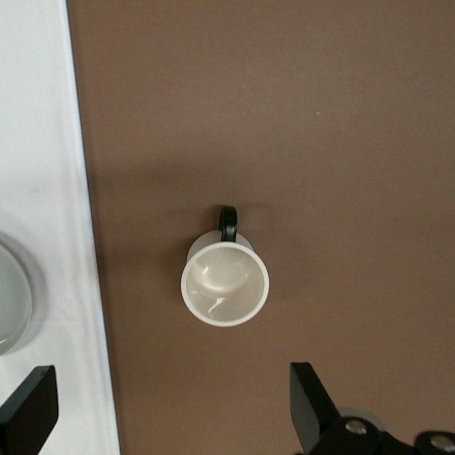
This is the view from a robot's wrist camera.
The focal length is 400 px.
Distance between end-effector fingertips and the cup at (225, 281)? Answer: The gap is 35.1 centimeters.
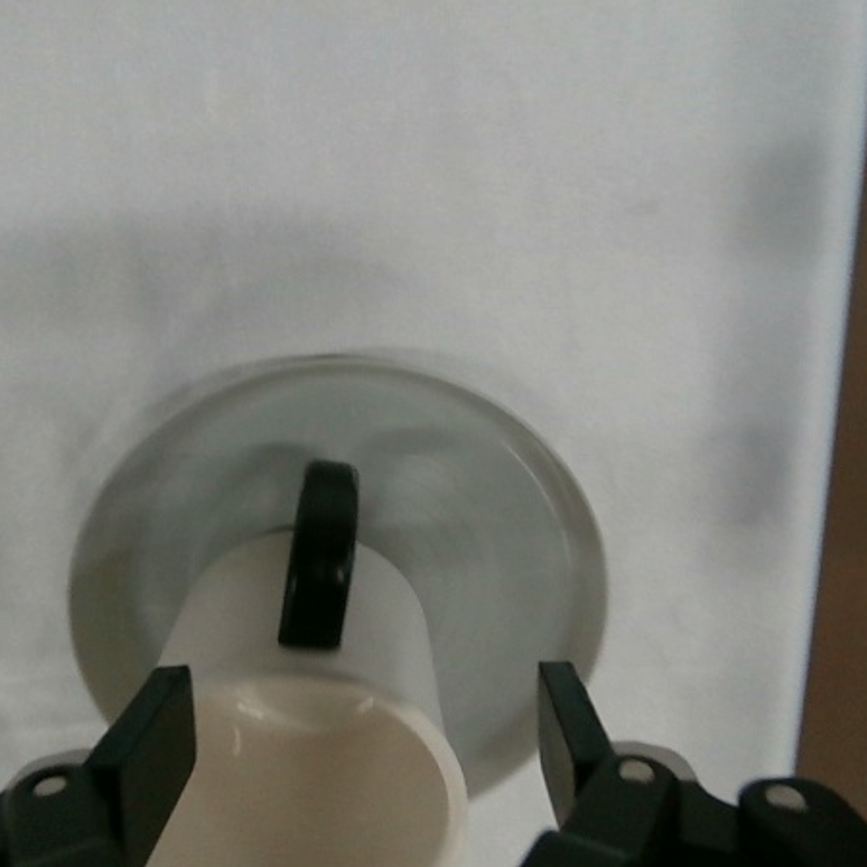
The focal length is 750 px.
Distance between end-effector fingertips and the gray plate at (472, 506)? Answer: The gap is 10.1 centimeters.
